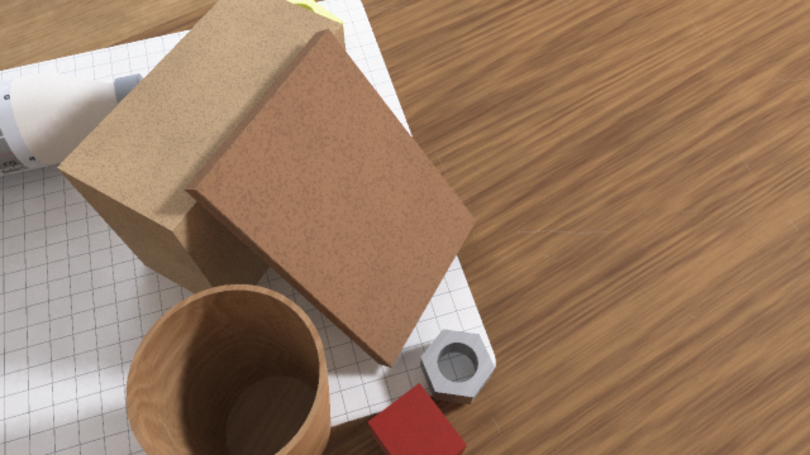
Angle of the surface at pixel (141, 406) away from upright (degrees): 4
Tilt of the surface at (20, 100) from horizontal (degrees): 13
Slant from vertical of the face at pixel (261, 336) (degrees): 5
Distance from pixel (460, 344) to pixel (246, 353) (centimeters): 11
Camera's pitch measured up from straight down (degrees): 28
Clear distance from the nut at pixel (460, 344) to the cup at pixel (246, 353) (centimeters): 5
